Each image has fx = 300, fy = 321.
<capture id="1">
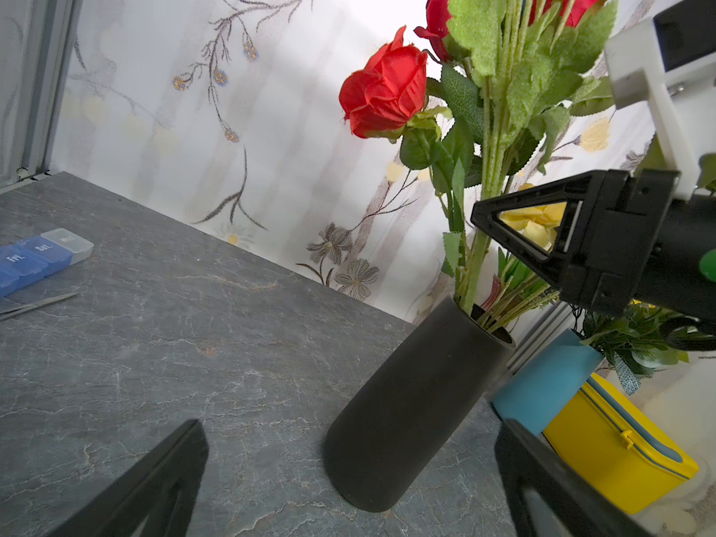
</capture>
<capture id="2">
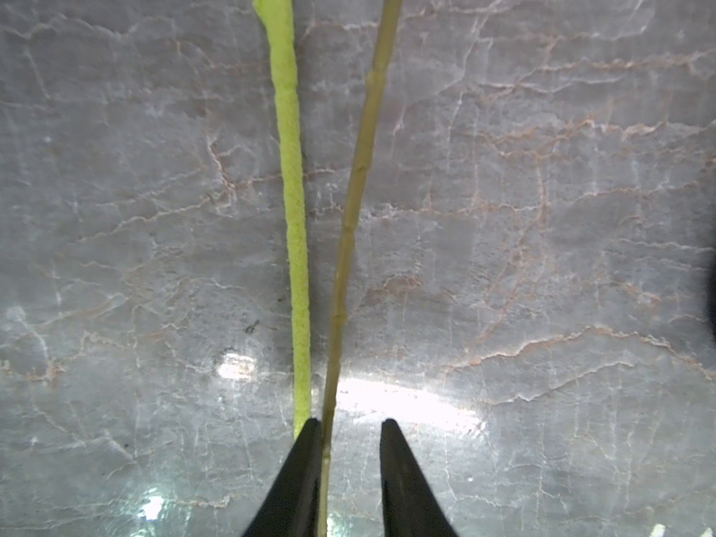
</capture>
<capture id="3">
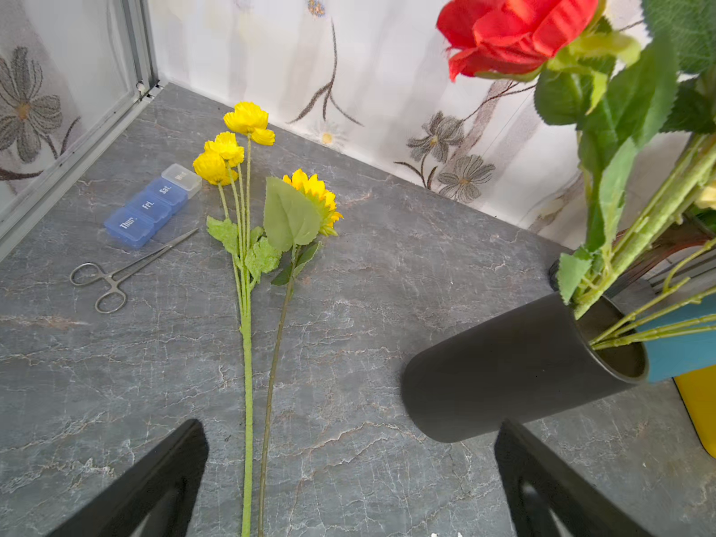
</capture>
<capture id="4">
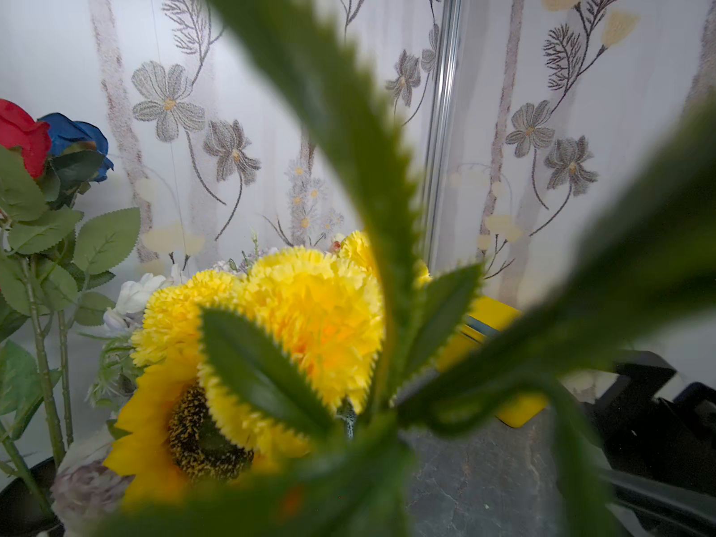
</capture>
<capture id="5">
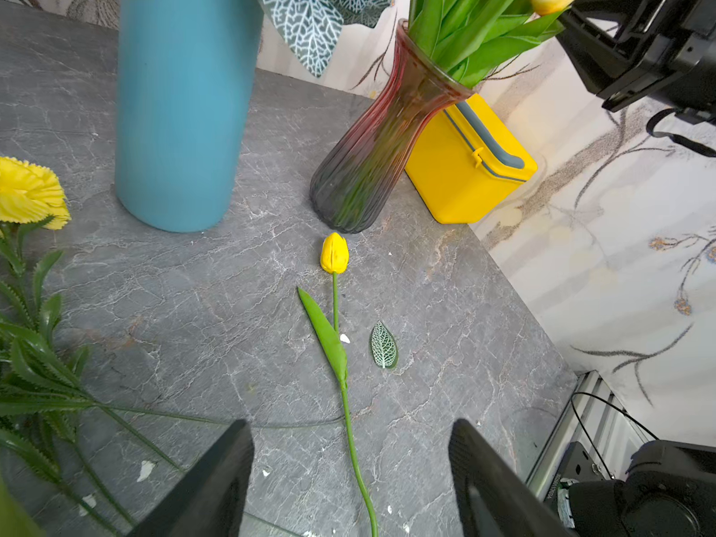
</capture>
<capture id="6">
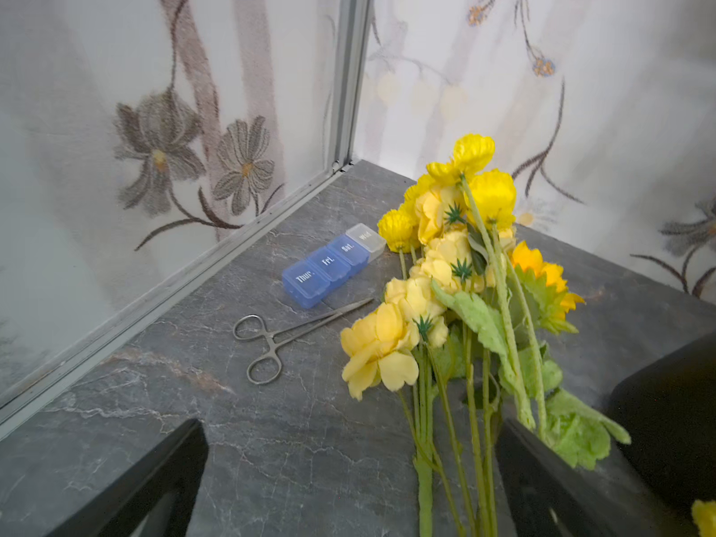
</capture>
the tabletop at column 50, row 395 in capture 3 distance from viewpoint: 23.7 centimeters
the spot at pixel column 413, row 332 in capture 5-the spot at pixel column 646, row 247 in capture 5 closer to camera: the spot at pixel column 413, row 332 in capture 5
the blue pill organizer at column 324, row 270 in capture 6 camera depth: 27.4 centimeters
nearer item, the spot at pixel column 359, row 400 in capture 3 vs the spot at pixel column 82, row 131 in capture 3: the spot at pixel column 359, row 400 in capture 3
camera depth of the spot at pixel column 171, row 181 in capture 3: 35.4 centimeters
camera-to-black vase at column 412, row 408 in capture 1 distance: 26.0 centimeters
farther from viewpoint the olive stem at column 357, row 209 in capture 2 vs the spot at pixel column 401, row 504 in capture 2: the olive stem at column 357, row 209 in capture 2
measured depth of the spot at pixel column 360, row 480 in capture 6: 18.6 centimeters
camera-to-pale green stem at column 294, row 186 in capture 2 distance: 9.9 centimeters
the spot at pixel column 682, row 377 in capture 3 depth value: 57.3 centimeters
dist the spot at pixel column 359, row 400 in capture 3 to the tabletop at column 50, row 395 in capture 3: 27.4 centimeters
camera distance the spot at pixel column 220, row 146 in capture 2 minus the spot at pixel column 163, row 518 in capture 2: -2.3 centimeters
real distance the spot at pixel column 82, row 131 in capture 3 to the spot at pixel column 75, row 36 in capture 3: 10.8 centimeters
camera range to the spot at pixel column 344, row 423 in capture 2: 12.1 centimeters
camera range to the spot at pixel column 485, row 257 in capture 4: 74.9 centimeters
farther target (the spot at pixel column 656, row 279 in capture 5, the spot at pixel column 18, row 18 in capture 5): the spot at pixel column 656, row 279 in capture 5
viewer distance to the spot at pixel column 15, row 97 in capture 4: 32.6 centimeters
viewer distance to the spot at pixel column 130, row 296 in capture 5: 23.5 centimeters
